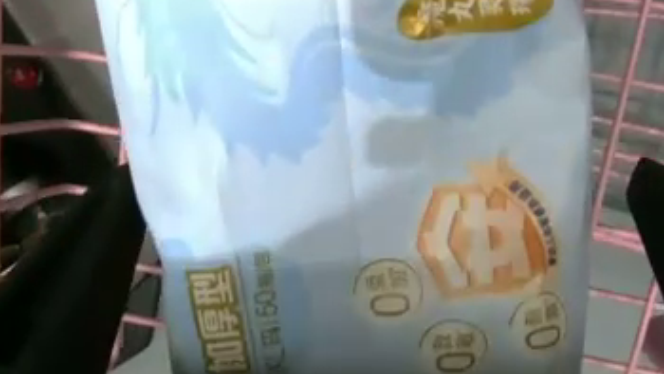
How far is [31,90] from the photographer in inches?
25.77

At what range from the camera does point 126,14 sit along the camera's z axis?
103 mm

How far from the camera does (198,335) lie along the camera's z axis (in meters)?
0.112

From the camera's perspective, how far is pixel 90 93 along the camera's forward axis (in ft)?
2.171

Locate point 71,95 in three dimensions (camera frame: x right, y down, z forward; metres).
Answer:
(-0.274, -0.095, 0.650)

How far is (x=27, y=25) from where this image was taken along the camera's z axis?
63.5cm

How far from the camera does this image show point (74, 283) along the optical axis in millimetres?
102

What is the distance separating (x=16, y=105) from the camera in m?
0.667

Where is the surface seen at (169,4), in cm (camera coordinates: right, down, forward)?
(-2.6, -2.9, 10.0)

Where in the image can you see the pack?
(342, 204)

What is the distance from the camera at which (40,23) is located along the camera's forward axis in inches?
24.95
